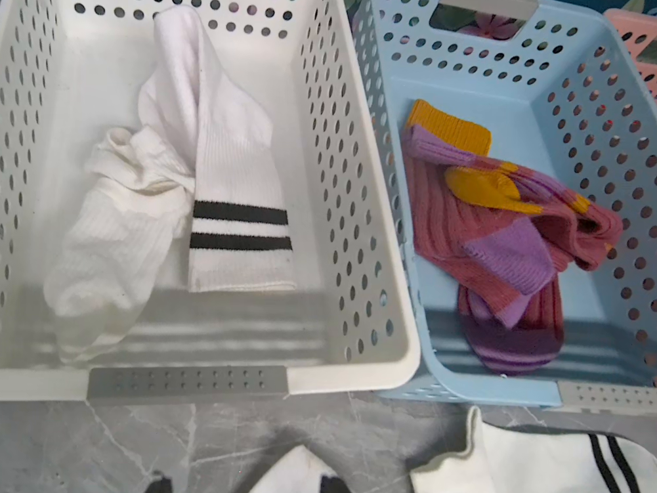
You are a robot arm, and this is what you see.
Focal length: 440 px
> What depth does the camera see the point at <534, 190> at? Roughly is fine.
approx. 13 in
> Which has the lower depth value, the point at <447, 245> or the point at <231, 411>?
the point at <231, 411>
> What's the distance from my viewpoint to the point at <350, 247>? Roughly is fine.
approx. 11 in
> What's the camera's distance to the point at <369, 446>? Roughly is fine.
approx. 11 in
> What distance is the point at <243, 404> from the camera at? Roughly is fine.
approx. 10 in
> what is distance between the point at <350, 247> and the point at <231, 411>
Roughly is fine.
approx. 4 in
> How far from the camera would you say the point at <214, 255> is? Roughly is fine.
approx. 10 in
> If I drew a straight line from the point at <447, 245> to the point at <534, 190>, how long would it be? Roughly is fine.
approx. 3 in
